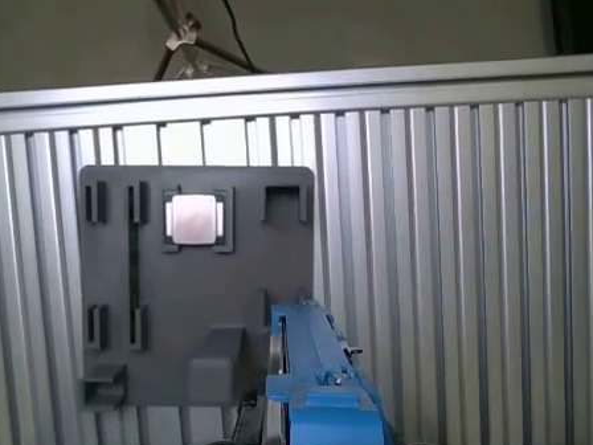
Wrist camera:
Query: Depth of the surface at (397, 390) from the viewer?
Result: 47.2 centimetres
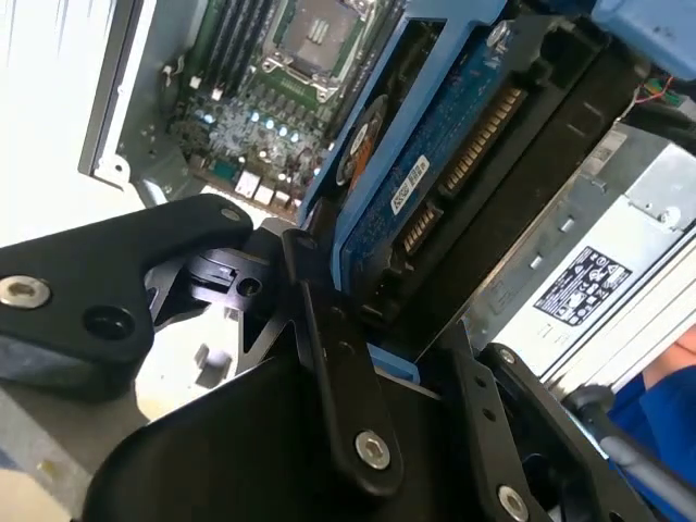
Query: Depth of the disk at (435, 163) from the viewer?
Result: 9.9 centimetres
